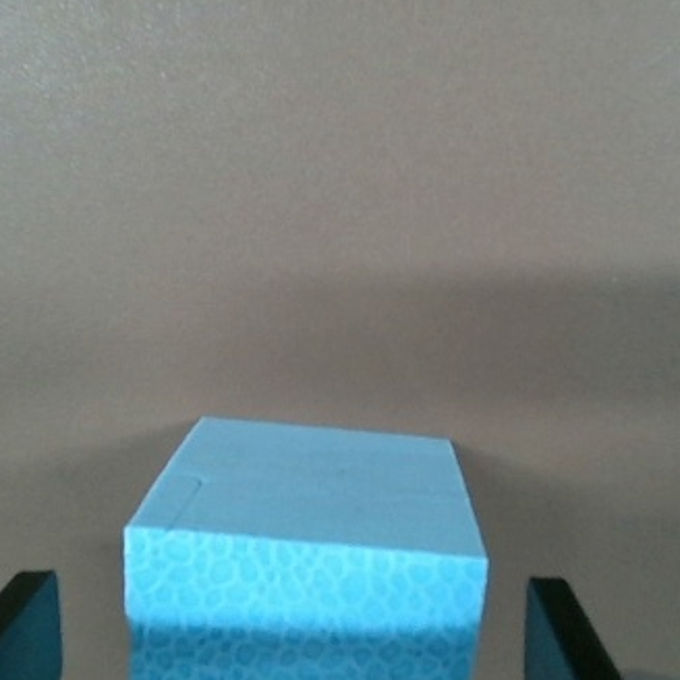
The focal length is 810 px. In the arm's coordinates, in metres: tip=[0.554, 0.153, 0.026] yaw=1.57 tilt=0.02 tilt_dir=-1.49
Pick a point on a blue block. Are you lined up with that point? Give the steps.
Blue block: pixel (309, 614)
Going straight down, the gripper lands at: (300, 595)
Error right in the picture ≈ 0.004 m
Error up in the picture ≈ 0.013 m (measured parallel to the ground, though from here the point appears below the landing spot)
Picture right, in the arm's axes = (cos(yaw), sin(yaw)) = (cos(1.57), sin(1.57)) = (0.001, 1.000)
Picture up, in the arm's axes = (-sin(yaw), cos(yaw)) = (-1.000, 0.001)
Move = error right × picture right + error up × picture up = 0.004 × (0.001, 1.000) + 0.013 × (-1.000, 0.001) = (-0.013, 0.004) m
Goal = tip + move = (0.554, 0.153) + (-0.013, 0.004) = (0.541, 0.157) m
Length of the move = √((-0.013)² + 0.004²) = 0.014 m
Lined up (within 0.02 m)? 0.014 < 0.02, so yes
